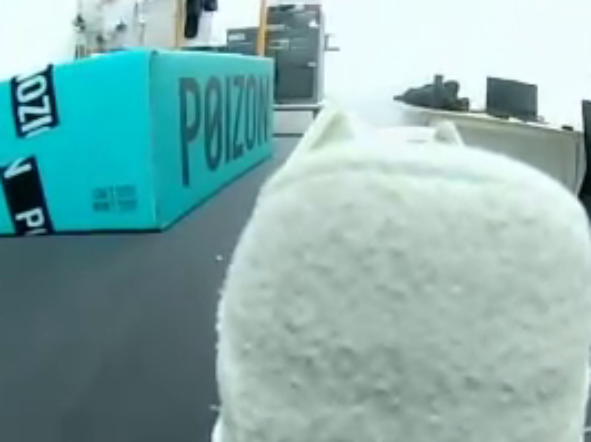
- distance from camera to pixel column 23, row 225?
- 16.6 inches
- distance from camera to pixel column 303, row 409?
- 2.3 inches
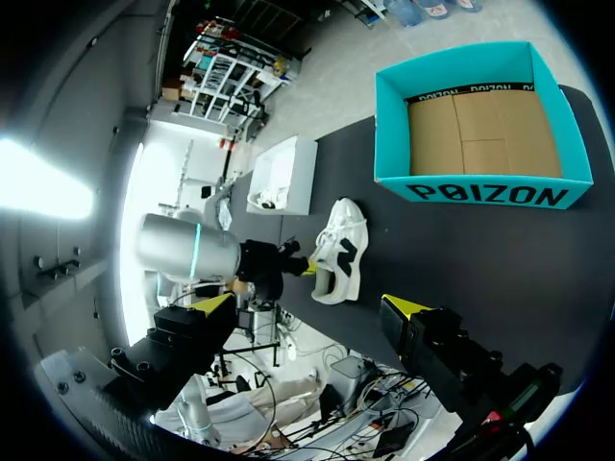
- distance from camera to pixel column 242, row 329?
- 85.1 inches
- distance from camera to pixel column 214, row 275?
- 12.2 inches
